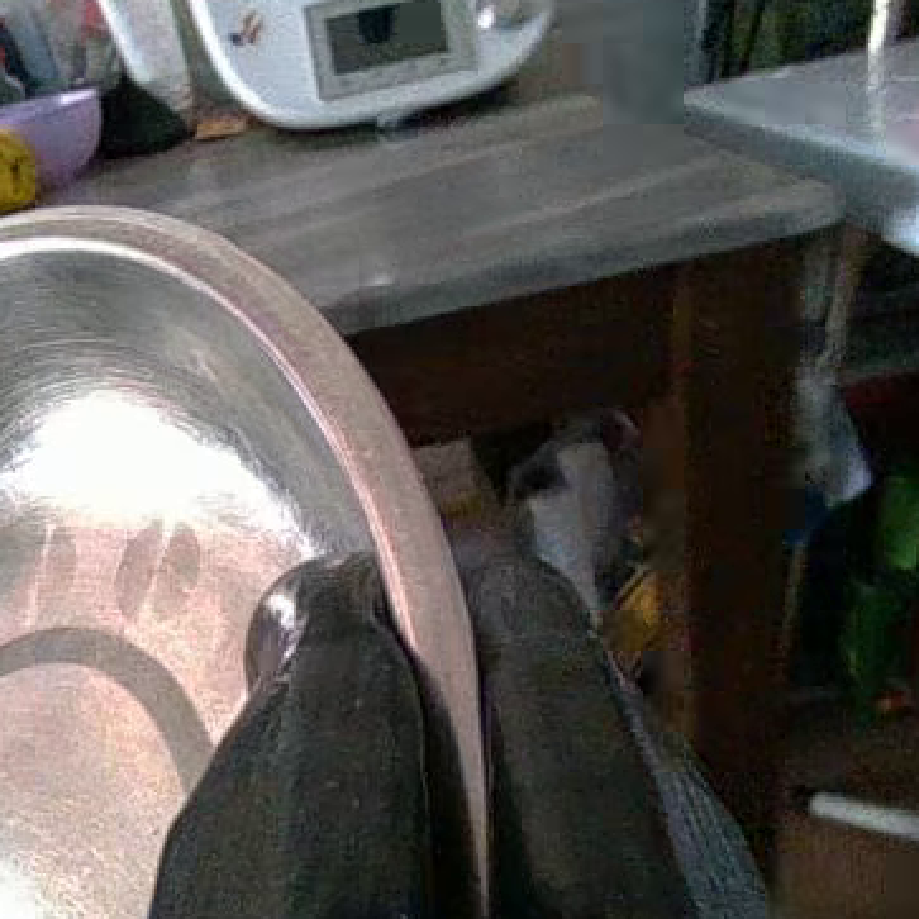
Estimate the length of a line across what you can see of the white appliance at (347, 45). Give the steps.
True size ≈ 25.3 cm
Edges: (206, 45), (537, 45)
Size in the image = 537 - 206 = 331 px
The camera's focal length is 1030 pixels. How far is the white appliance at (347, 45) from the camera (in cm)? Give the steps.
Distance from the camera = focal length · true size / size in the image = 1030 · 25.3 / 331 = 78.7 cm
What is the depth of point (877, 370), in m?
0.884
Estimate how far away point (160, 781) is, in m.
0.133
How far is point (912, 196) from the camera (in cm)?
48.6
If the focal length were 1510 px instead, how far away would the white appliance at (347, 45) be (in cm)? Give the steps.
Distance from the camera = focal length · true size / size in the image = 1510 · 25.3 / 331 = 115.4 cm
